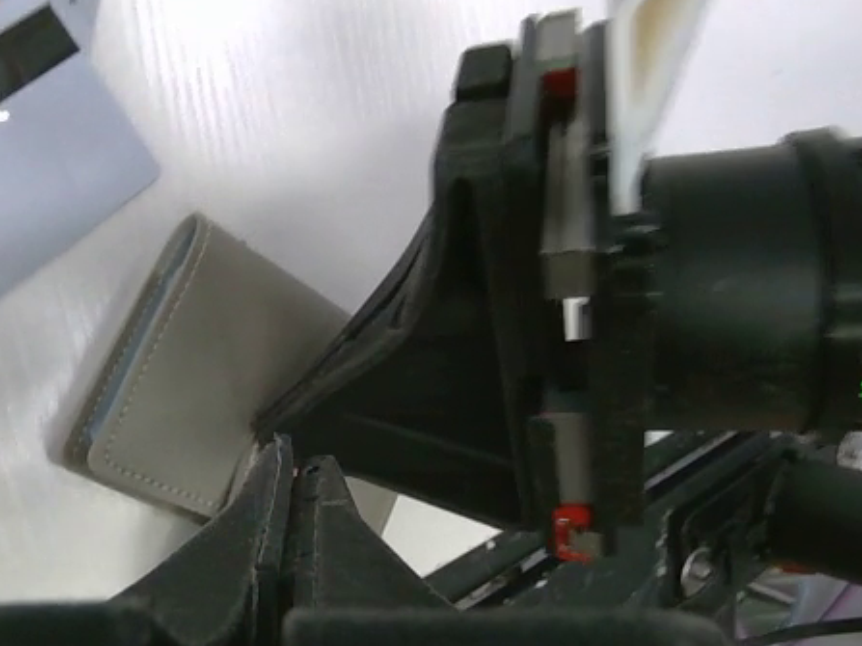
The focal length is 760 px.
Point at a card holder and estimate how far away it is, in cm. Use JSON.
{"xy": [226, 330], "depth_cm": 20.7}
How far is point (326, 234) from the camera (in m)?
0.242
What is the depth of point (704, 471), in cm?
39.5
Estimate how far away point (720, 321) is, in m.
0.130
